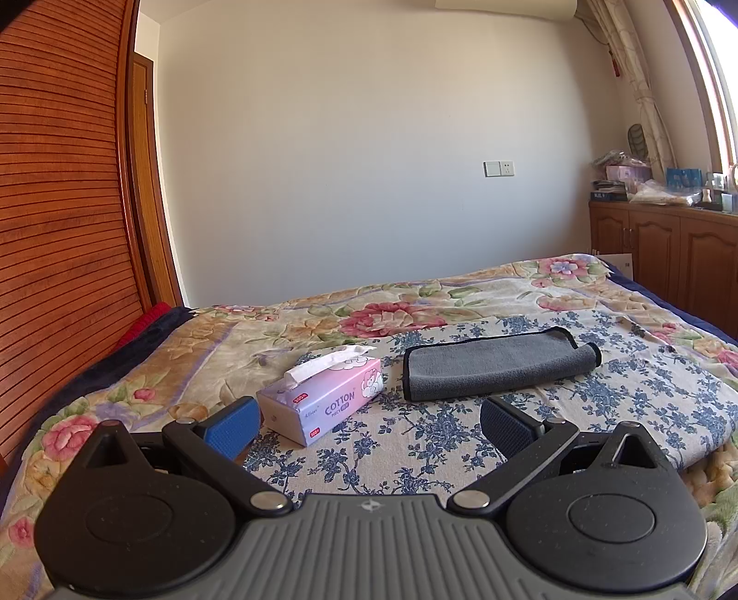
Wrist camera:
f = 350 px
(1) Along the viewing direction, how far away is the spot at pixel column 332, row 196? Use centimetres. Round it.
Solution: 170 cm
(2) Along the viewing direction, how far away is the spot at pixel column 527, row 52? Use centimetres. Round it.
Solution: 139 cm
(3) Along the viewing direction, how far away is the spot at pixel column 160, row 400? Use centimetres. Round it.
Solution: 54 cm
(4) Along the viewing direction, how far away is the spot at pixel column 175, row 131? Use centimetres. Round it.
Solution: 155 cm
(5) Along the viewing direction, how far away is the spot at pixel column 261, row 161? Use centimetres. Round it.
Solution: 163 cm
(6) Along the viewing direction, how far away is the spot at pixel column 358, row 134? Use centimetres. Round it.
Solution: 160 cm
